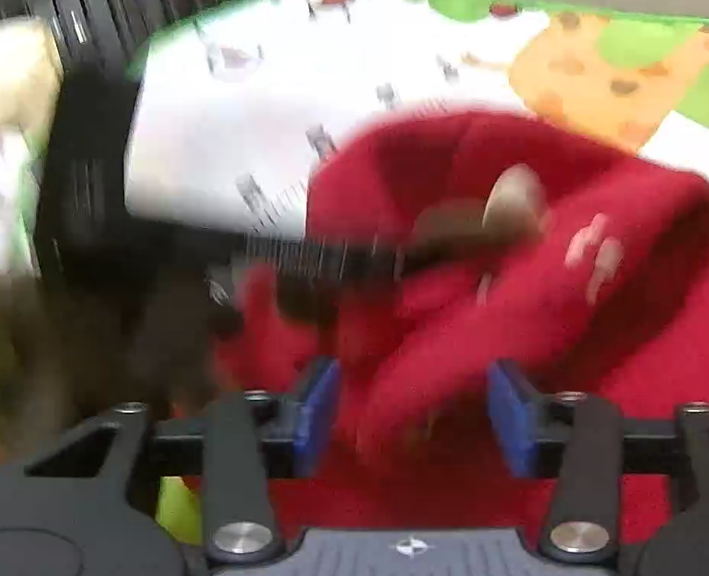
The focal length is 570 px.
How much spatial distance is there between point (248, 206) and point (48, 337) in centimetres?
44.0

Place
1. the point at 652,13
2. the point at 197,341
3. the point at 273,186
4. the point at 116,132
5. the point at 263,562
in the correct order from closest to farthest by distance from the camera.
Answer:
the point at 263,562 < the point at 116,132 < the point at 197,341 < the point at 273,186 < the point at 652,13

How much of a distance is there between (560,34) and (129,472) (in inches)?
30.25

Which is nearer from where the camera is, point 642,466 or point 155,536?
point 155,536

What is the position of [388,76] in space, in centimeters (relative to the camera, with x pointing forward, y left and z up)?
(65.8, -3.9, 25.7)

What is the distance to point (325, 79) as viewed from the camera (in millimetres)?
650

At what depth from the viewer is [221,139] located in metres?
0.633

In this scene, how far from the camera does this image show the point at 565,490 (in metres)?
0.066

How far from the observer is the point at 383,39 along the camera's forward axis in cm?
68.5

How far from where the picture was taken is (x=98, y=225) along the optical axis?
0.171m

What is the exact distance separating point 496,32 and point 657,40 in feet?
0.727

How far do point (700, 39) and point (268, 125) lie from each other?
1.873 ft

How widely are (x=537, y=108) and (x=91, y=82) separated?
57.7cm

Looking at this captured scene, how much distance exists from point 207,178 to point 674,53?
60.3cm

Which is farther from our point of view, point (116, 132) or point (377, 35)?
point (377, 35)

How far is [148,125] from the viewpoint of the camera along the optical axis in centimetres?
63.1

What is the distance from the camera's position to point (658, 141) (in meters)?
0.538

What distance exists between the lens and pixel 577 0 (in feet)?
4.153

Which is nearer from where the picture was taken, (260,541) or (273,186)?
(260,541)

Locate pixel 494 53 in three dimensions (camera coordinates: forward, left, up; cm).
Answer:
(68.4, -18.1, 30.5)

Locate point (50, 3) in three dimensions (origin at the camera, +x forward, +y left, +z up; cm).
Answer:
(201.3, 136.9, 119.4)

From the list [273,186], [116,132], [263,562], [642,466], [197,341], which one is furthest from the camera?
[273,186]

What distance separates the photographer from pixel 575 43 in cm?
66.2
